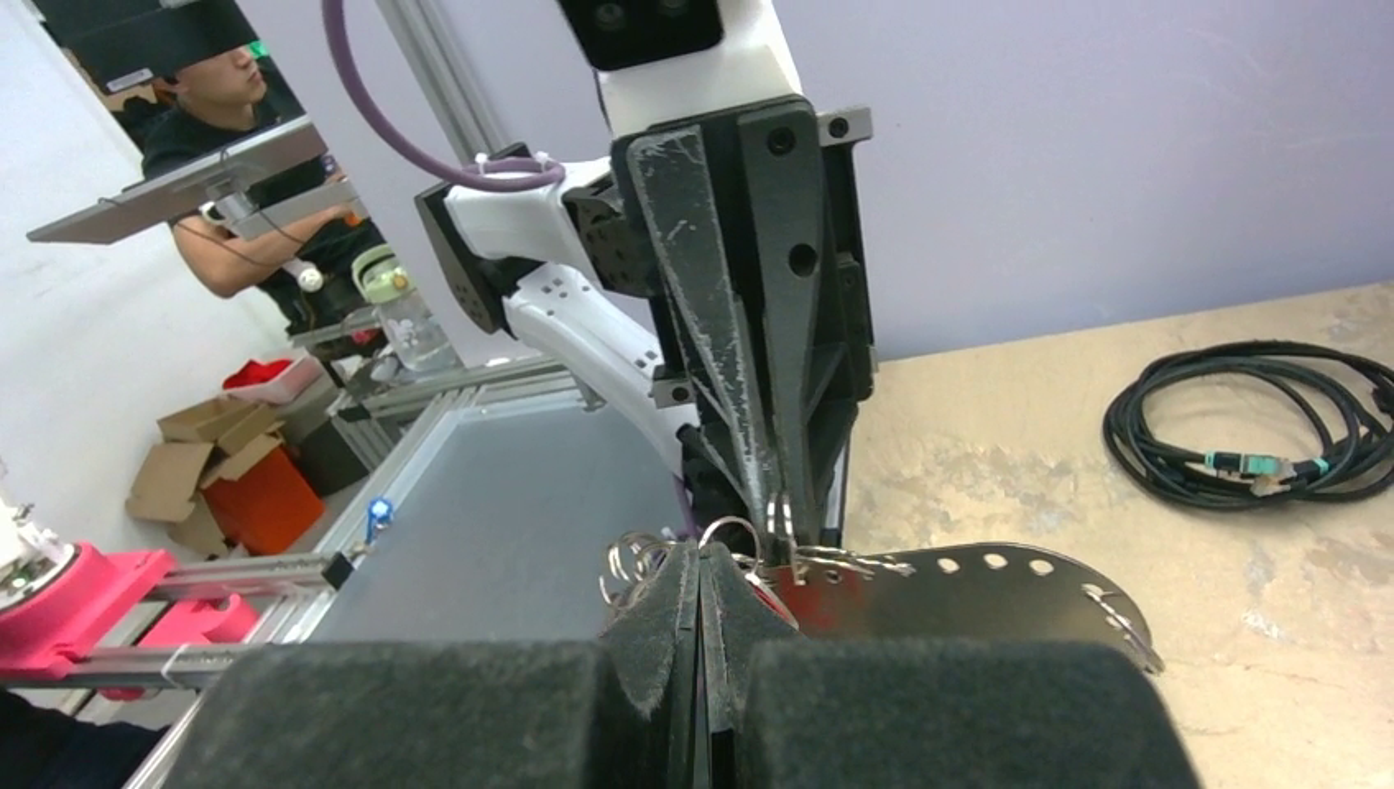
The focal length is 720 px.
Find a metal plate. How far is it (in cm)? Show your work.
Location: (990, 590)
Edge pixels: (771, 576), (1140, 613)
Apparent size = √((1140 − 771)² + (613 − 576)²) = 371 px
True size ≈ 7.8 cm
Distance = focal length × true size / apparent size = 720 × 7.8 / 371 = 15.1 cm
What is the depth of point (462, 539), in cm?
71.6
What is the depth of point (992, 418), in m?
0.608
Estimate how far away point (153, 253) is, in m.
2.409
